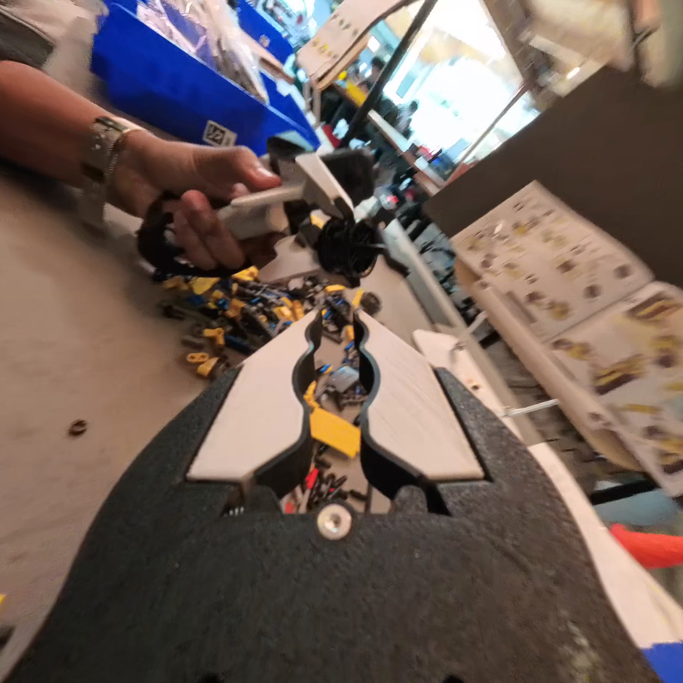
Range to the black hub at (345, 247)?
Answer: 0.142 m.
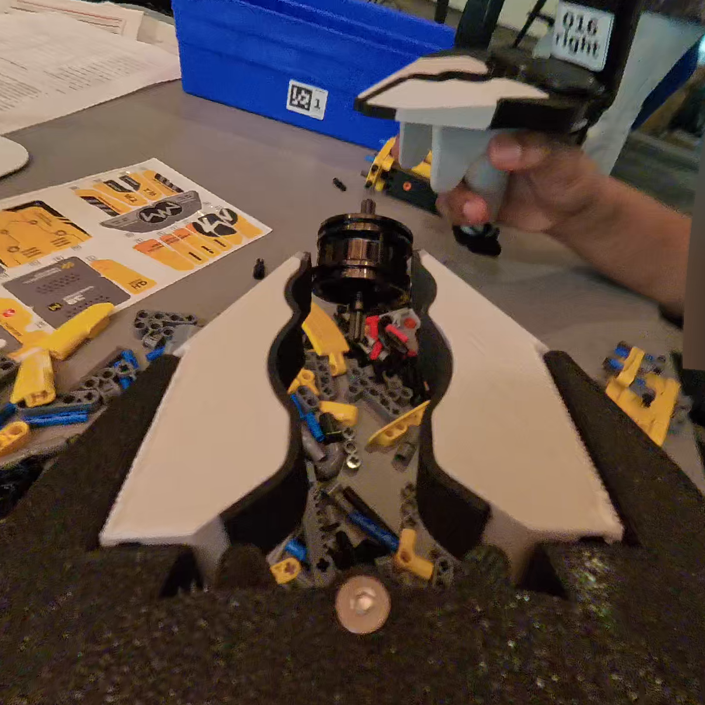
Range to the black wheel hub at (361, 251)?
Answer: 0.131 m.
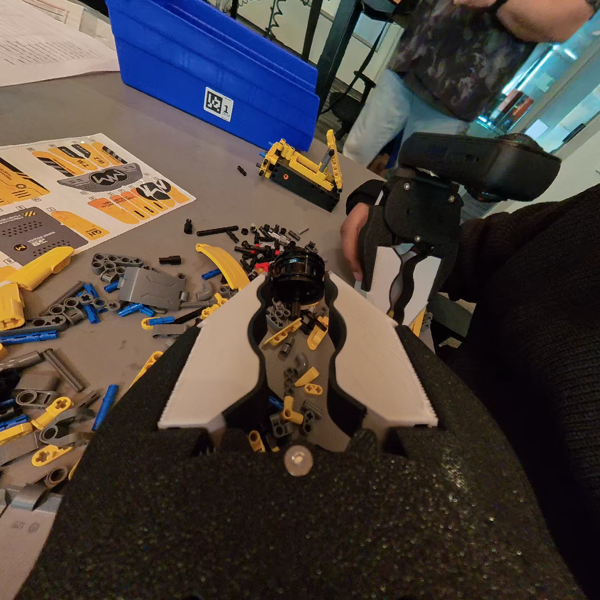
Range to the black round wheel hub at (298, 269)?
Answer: 0.134 m.
